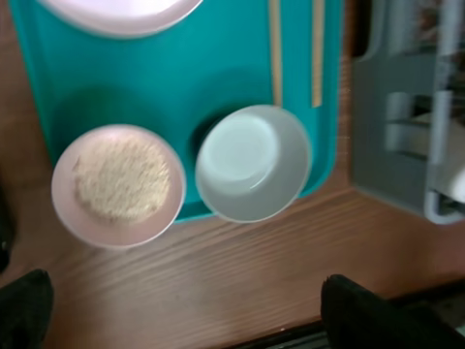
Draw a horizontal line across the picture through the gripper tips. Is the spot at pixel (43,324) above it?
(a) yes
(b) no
b
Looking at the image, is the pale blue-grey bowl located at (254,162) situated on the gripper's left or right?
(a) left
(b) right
b
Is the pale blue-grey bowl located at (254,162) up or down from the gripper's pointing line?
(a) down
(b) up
a
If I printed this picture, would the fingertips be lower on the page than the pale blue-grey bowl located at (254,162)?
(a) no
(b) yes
b
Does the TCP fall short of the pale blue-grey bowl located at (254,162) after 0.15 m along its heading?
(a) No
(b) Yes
b
